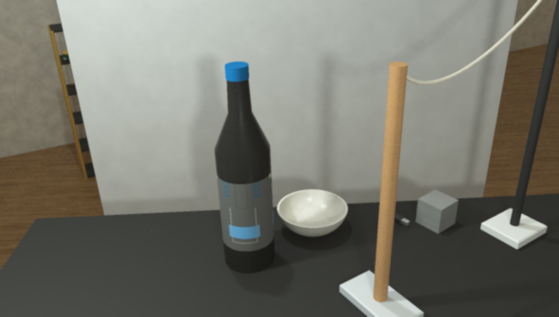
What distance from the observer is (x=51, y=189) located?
243.3 cm

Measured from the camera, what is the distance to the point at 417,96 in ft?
3.859

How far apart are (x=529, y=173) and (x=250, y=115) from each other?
1.407ft

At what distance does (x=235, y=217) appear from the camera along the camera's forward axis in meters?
0.697

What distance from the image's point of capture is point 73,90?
236.0cm

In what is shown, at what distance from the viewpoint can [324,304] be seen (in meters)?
0.677

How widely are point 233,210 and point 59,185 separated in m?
2.040

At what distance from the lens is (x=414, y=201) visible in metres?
0.898

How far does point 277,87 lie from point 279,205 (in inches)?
15.73

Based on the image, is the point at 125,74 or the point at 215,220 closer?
the point at 215,220

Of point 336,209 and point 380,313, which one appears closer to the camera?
point 380,313

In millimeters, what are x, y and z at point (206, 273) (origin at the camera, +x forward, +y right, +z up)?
(742, -107, -168)

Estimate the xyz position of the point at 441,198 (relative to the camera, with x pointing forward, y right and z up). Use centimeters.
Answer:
(82.1, 26.4, -6.5)

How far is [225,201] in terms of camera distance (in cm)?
69.3

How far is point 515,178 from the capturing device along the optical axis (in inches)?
94.14

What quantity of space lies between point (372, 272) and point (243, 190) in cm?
22.8

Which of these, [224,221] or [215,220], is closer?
[224,221]
